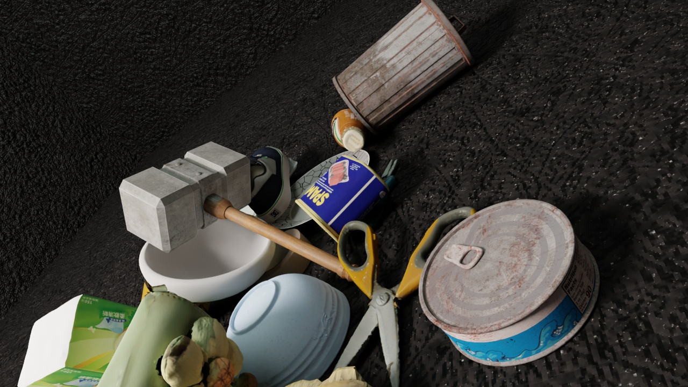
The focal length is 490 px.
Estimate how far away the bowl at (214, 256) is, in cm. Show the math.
Endpoints: (147, 282), (274, 244)
Real span ≈ 18.0 cm
Span in the image = √((274 − 147)² + (282 − 244)²) = 133 px
Distance from the camera = focal length × real span / span in the image = 490 × 18.0 / 133 = 66.3 cm
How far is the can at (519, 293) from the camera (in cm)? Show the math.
Endpoints: (419, 282), (599, 282)
Real span ≈ 14.2 cm
Span in the image = 599 − 419 = 180 px
Distance from the camera = focal length × real span / span in the image = 490 × 14.2 / 180 = 38.7 cm
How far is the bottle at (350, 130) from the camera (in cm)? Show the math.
Endpoints: (348, 108), (348, 150)
Real span ≈ 7.0 cm
Span in the image = 150 − 108 = 42 px
Distance from the camera = focal length × real span / span in the image = 490 × 7.0 / 42 = 81.7 cm
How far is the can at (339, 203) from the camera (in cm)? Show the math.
Endpoints: (326, 232), (394, 163)
Real span ≈ 12.6 cm
Span in the image = √((394 − 326)² + (232 − 163)²) = 97 px
Distance from the camera = focal length × real span / span in the image = 490 × 12.6 / 97 = 63.6 cm
